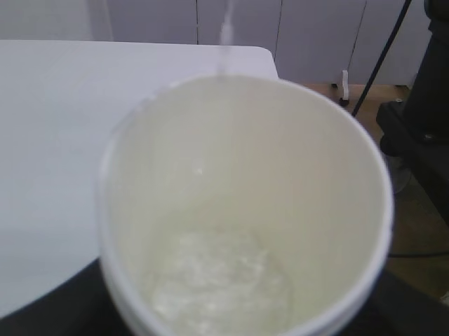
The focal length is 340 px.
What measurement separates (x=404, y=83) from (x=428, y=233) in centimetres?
110.7

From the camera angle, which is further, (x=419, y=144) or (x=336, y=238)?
(x=419, y=144)

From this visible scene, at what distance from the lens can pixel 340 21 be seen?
175.7 centimetres

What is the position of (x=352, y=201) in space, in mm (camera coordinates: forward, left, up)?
(99, -36, -13)

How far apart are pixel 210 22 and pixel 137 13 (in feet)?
1.102

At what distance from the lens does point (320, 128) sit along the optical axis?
0.109 meters

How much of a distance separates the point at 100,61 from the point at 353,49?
1656 mm

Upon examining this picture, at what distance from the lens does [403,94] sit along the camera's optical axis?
6.649ft

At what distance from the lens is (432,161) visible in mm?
298

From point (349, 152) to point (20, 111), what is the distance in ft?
1.409

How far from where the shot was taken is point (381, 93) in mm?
2026

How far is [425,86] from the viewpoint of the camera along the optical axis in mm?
321

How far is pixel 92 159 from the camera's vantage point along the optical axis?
0.354 metres

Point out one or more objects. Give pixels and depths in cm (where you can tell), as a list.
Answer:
- dark stand [421,140]: 32.2 cm
- little water [218,287]
- paper cup [245,176]: 13.7 cm

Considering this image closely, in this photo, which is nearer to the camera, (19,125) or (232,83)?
(232,83)

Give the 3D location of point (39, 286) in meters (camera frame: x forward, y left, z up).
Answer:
(0.243, 0.129, -0.091)

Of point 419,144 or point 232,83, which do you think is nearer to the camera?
point 232,83

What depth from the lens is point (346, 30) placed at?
5.881ft
